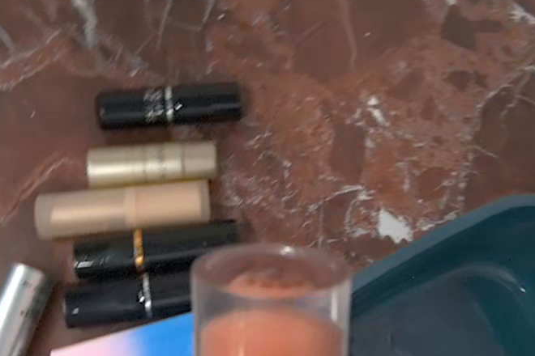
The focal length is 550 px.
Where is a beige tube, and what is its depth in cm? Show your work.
Position in the image: (97, 210)
Opposite edges: (34, 218), (209, 200)
Size in pixels = sqrt((209 - 34)^2 + (218 - 200)^2) = 176 px
Real size ≈ 8.4 cm
Distance from the camera = focal length * real size / size in pixels = 550 * 8.4 / 176 = 26.2 cm
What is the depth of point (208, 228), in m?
0.27
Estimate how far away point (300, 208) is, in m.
0.29
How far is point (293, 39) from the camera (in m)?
0.33
